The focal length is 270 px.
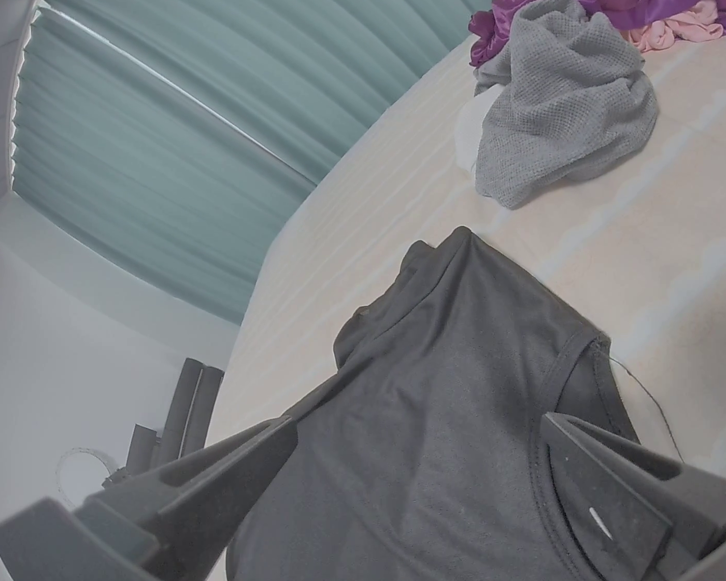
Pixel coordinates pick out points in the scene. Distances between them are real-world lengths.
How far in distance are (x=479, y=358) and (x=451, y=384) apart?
0.091 ft

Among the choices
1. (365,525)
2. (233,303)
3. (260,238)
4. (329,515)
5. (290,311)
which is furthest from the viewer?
(233,303)

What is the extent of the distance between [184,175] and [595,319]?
195.7 centimetres

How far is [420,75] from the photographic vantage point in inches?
41.72

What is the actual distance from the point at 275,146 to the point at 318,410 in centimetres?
145.3

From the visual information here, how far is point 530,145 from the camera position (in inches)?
6.56

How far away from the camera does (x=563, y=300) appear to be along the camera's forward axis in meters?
0.14

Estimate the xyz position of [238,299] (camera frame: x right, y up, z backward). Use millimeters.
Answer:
(-1080, -76, -2270)

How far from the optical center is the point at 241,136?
130.1 centimetres

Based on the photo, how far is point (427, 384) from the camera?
195mm

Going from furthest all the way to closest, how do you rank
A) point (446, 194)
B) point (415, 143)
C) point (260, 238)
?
point (260, 238)
point (415, 143)
point (446, 194)

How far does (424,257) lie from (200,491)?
0.790 feet

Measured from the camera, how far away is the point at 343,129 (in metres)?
1.28

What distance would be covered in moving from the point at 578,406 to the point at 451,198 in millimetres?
253

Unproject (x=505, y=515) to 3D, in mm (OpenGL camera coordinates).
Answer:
(73, -126, -107)

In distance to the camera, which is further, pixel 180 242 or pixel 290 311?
pixel 180 242

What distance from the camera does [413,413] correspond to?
0.638ft

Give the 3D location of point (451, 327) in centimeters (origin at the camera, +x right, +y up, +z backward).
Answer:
(6.8, -2.9, -19.9)

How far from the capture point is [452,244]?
0.699ft

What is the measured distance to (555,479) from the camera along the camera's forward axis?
0.10 meters

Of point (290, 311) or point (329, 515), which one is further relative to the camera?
point (290, 311)

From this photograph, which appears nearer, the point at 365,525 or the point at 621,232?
the point at 621,232

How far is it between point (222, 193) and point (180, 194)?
1.022 ft
